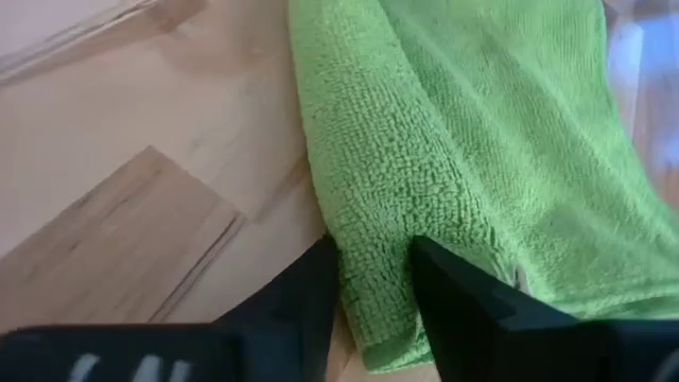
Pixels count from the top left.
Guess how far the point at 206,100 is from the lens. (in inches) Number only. 4.1
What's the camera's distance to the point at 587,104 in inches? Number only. 7.1
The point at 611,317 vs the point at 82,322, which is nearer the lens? point at 82,322
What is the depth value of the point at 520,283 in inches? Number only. 4.6
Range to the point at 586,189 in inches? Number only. 6.1
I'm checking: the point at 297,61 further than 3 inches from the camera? Yep.
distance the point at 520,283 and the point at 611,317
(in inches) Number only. 1.8
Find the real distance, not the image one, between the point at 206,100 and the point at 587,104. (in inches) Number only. 7.4
